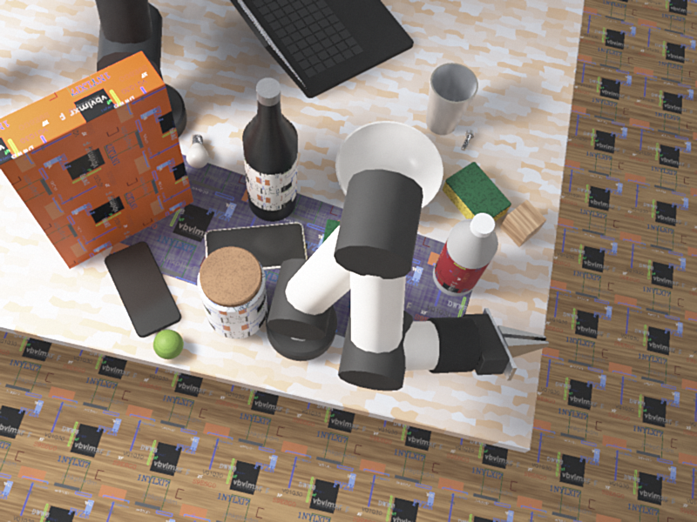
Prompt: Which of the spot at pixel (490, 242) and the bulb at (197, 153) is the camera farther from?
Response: The bulb at (197, 153), by depth.

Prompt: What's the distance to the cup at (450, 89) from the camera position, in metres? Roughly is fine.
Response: Maybe 1.3 meters.

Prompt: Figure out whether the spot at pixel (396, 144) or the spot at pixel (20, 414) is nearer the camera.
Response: It looks like the spot at pixel (396, 144) is nearer.

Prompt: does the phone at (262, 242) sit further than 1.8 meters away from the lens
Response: no

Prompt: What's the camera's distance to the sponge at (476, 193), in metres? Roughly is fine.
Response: It's 1.2 meters away.

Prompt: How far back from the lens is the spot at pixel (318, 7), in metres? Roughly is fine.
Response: Its depth is about 1.4 meters.

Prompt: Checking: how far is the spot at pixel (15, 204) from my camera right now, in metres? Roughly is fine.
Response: Depth: 1.2 meters.

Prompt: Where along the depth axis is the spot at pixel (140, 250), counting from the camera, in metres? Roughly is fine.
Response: Around 1.2 meters.

